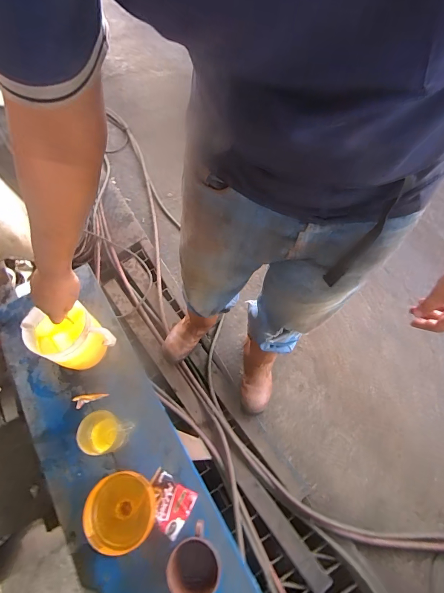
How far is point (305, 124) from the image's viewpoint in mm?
260

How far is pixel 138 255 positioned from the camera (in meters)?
1.505

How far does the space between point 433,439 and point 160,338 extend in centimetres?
107.4

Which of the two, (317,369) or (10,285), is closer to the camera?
(10,285)

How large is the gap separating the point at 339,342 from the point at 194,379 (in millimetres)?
594

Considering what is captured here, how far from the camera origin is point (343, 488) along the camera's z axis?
1070mm

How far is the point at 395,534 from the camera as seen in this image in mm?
983

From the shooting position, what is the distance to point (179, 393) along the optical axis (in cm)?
124.2

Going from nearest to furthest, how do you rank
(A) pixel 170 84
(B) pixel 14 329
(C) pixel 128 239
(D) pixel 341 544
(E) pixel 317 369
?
(B) pixel 14 329 < (D) pixel 341 544 < (E) pixel 317 369 < (C) pixel 128 239 < (A) pixel 170 84

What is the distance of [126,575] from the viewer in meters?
0.600

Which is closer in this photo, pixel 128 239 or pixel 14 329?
pixel 14 329

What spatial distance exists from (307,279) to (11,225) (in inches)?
52.42

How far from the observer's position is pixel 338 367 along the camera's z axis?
4.121 feet

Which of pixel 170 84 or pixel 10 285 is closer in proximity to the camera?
pixel 10 285

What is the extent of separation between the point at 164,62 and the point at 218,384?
2076 millimetres

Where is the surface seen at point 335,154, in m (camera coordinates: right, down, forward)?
(0.101, -0.127, 0.289)

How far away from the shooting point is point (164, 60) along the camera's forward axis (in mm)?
2098

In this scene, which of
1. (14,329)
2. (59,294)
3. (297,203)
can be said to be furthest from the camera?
(14,329)

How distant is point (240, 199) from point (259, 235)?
7.6cm

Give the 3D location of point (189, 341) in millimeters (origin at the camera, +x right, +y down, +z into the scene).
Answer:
(-120, 169, 1205)

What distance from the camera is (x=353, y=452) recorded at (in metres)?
1.131

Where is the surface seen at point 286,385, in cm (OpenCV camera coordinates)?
(24.3, 33.7, 122.2)

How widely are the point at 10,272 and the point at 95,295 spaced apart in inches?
17.31
